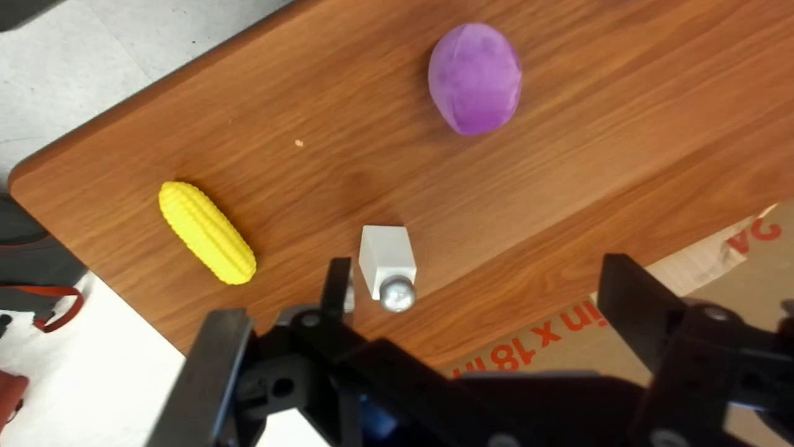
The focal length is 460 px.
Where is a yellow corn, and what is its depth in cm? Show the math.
Location: (208, 232)
Opposite edges: (163, 183), (249, 280)
Span in pixels = √((249 − 163)² + (280 − 183)²) = 130 px
Real span ≈ 8.9 cm
Depth = focal length × real span ÷ span in pixels = 460 × 8.9 ÷ 130 = 31.5 cm
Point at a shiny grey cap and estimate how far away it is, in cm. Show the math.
Location: (397, 293)
Opposite edges: (397, 275), (397, 312)
Span in pixels = 312 − 275 = 37 px
Real span ≈ 2.6 cm
Depth = focal length × real span ÷ span in pixels = 460 × 2.6 ÷ 37 = 32.3 cm
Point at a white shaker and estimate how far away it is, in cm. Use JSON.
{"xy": [386, 257], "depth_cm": 32.6}
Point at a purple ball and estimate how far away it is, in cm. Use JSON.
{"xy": [475, 79], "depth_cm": 26.7}
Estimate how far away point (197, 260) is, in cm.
35.2
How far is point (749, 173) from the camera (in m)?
0.398
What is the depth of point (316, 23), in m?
0.290
